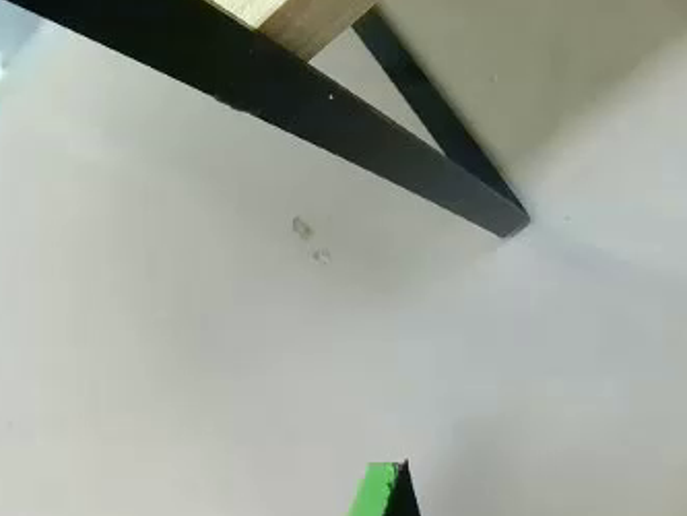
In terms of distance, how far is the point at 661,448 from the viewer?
205 millimetres

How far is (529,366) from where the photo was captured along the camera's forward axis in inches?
8.82

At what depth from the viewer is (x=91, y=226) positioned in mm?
306

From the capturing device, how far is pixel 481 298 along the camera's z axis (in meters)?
0.233

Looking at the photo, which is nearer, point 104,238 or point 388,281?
point 388,281

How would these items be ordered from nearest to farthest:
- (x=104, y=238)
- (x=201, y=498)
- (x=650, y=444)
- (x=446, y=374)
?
(x=650, y=444), (x=446, y=374), (x=201, y=498), (x=104, y=238)

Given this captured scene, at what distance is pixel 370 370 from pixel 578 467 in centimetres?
7.5

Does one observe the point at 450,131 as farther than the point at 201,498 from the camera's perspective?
No

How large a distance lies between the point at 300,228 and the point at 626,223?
111 mm

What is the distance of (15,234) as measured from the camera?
327mm

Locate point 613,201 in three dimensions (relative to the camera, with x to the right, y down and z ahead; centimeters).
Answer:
(8.2, -1.8, 21.8)

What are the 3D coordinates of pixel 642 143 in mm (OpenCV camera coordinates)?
(92, -36, 216)

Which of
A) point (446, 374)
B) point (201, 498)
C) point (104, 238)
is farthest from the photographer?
point (104, 238)

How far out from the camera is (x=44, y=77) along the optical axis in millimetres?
330

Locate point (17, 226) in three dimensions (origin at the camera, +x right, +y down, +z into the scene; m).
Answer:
(-0.152, -0.015, 0.327)

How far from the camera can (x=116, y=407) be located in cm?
29.1

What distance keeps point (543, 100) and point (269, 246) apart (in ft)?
0.355

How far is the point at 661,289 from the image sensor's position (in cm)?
20.9

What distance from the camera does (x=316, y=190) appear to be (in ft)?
0.857

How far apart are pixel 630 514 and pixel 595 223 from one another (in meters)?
0.091

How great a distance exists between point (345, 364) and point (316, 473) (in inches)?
1.57

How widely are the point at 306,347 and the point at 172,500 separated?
85mm

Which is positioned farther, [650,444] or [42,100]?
[42,100]
